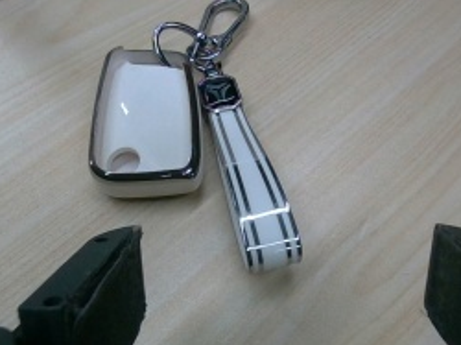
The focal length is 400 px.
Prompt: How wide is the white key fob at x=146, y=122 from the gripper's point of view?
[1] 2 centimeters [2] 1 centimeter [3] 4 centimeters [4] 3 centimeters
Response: 3

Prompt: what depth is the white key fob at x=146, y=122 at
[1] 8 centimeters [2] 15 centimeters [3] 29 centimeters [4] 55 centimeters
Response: 2

